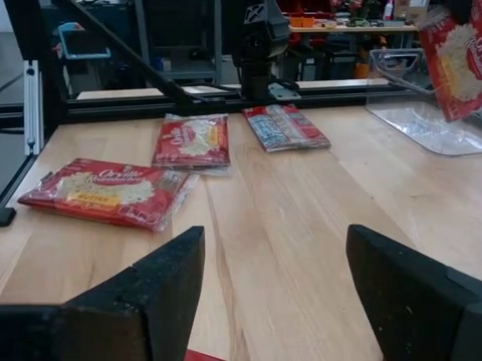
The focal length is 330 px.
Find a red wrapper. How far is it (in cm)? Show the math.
Position in the image: (125, 195)
Edge pixels: (41, 181), (180, 203)
Apparent size = sqrt((180 - 41)**2 + (203 - 181)**2) = 141 px
Actual size ~ 16.5 cm
Distance = focal length * actual size / apparent size = 330 * 16.5 / 141 = 38.6 cm
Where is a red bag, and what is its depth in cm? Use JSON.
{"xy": [464, 48], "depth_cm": 44.3}
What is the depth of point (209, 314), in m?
0.247
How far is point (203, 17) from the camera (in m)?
2.622
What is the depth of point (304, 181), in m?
0.409
